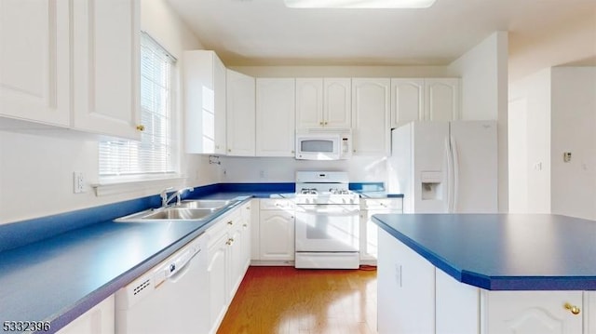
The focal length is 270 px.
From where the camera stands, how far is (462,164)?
2.76 metres

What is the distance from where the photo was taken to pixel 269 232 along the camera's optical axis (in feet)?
10.4

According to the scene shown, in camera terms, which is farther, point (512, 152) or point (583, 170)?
point (512, 152)

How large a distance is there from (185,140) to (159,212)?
0.86m

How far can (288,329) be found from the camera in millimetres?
2004

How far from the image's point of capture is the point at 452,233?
49.1 inches

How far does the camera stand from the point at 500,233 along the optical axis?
1236 mm

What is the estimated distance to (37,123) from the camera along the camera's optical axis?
2.88ft

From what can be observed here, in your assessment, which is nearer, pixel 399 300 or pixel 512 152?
pixel 399 300

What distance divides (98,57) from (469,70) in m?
3.66

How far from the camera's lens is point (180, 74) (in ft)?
8.31

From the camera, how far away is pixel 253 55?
3.35 metres

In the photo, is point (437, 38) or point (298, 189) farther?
point (298, 189)

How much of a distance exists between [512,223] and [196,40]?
3151mm

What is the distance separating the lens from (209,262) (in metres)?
1.74

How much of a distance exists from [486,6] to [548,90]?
256 cm

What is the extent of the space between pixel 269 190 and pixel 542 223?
2.81 meters

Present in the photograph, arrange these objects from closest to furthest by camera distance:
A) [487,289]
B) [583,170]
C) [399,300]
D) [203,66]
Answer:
[487,289] → [399,300] → [203,66] → [583,170]

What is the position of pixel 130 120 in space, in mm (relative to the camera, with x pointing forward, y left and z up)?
(1348, 835, 232)

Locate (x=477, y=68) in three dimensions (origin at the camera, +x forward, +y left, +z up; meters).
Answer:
(3.11, -2.07, 1.14)

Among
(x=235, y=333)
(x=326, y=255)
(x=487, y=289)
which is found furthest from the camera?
(x=326, y=255)

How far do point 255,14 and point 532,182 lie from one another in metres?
4.71

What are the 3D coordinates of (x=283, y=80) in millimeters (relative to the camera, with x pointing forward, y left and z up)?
(3385, 181, 1086)
